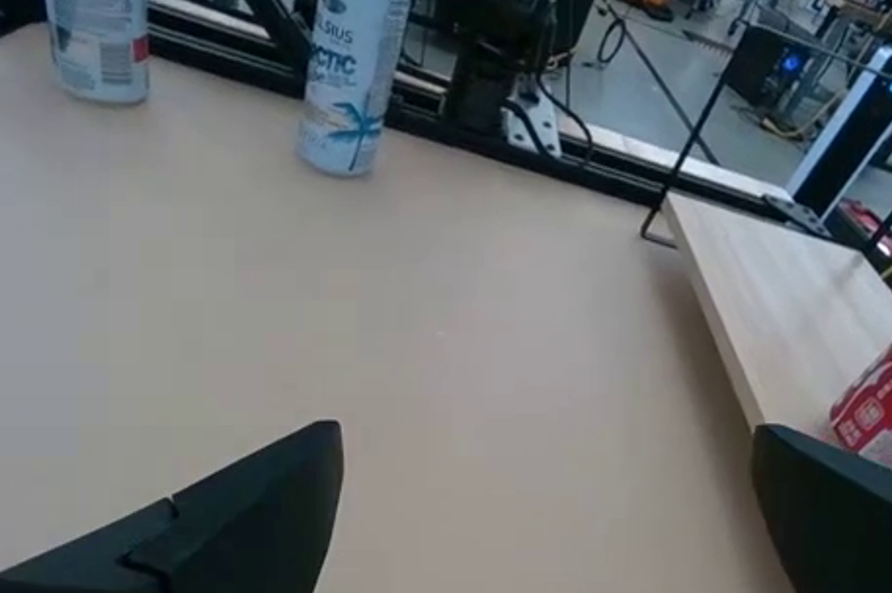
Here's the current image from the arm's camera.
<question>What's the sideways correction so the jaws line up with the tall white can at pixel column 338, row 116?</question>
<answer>Estimate: 4.6 inches to the left.</answer>
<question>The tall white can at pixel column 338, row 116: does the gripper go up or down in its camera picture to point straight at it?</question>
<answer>Up in the wrist-cam view.</answer>
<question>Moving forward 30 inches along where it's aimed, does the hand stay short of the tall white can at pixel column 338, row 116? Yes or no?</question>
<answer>no</answer>
